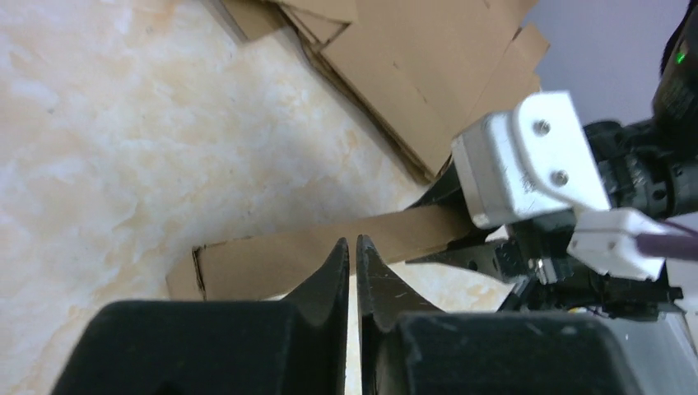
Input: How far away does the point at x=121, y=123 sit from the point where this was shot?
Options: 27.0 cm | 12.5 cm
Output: 27.0 cm
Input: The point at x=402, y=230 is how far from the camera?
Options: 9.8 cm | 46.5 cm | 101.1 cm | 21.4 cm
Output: 21.4 cm
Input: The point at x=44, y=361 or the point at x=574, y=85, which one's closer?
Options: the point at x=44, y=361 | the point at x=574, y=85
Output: the point at x=44, y=361
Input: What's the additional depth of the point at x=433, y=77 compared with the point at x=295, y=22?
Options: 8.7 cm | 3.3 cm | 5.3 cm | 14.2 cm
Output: 8.7 cm
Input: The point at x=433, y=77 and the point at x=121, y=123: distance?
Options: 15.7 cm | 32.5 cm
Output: 32.5 cm
